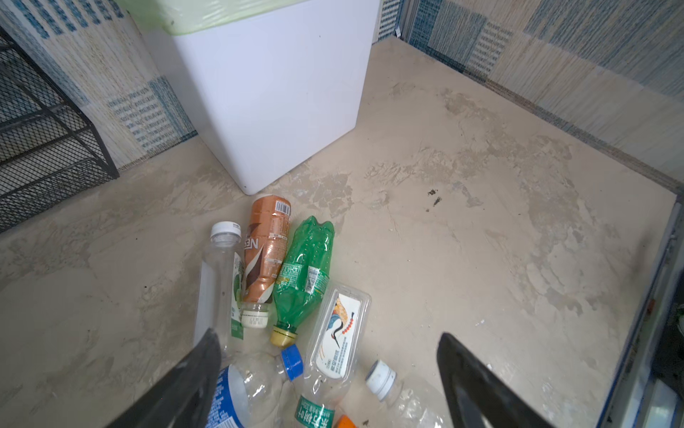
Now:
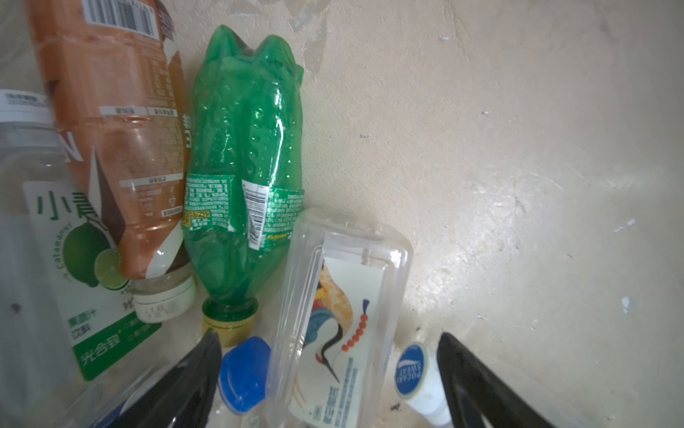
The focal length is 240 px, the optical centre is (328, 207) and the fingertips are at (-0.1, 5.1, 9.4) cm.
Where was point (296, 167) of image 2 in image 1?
[328, 265]
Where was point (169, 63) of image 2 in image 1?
[289, 222]
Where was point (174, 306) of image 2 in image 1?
[261, 321]
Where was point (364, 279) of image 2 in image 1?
[353, 304]
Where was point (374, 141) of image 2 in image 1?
[360, 264]
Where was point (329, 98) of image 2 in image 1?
[342, 244]
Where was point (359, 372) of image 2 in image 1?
[348, 344]
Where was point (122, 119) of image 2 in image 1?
[272, 237]
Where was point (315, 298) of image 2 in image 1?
[333, 310]
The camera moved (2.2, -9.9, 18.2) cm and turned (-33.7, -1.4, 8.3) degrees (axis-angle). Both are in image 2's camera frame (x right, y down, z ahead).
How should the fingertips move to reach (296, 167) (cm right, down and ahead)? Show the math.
In image 1: (328, 265)
Lens distortion: small, but non-square pixels can throw off triangulation
Depth ≈ 12.9 cm
Right of the camera ≈ -1.7 cm
Down from the camera ≈ -2.0 cm
From the fingertips = (right, down, depth) − fingertips = (-1.7, -2.0, 12.9) − (-0.1, 5.1, 9.4) = (-1.6, -7.1, 3.5) cm
Would the fingertips close on that exact spot? no
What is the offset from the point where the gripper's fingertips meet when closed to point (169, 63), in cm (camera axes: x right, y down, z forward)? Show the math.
In image 1: (289, 222)
Lens distortion: small
Without the rotation = (289, 222) rotated by (33.7, 1.4, -8.3) degrees = (281, 75)
Disparity in x = 281 − 169 = 112 px
Pixels from centre = 281 − 328 = -47 px
Depth = (focal length × move right − pixels from centre × move ahead) ÷ disparity = (240 × 2.2 − (-47) × 18.2) ÷ 112 = (528 − (-855.4)) ÷ 112 = 1383.4 ÷ 112 = 12.4 cm
Right of the camera ≈ -8.3 cm
Down from the camera ≈ -7.0 cm
From the fingertips = (right, down, depth) − fingertips = (-8.3, -7.0, 12.4) − (-0.1, 5.1, 9.4) = (-8.2, -12.1, 3.0) cm
Would the fingertips close on that exact spot? no
